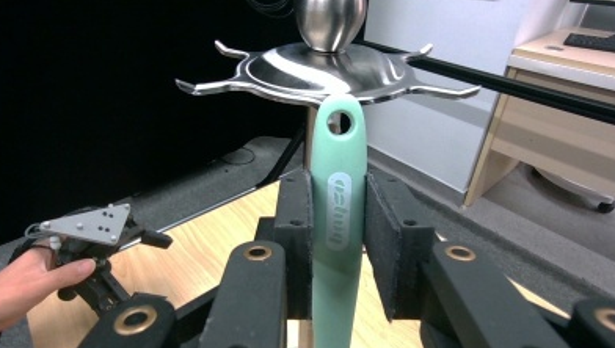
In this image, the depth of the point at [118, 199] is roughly 61 in.
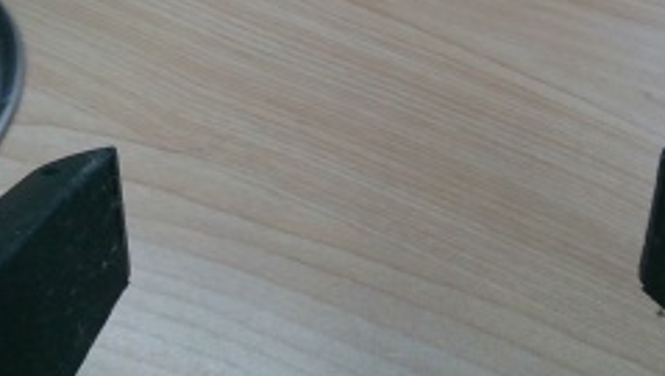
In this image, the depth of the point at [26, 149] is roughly 7 in.
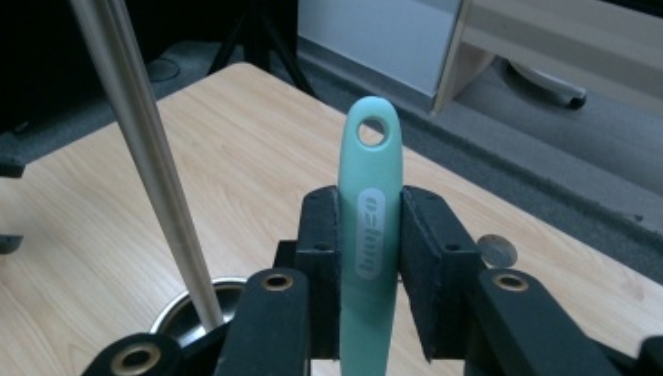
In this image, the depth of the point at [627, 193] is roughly 55 in.
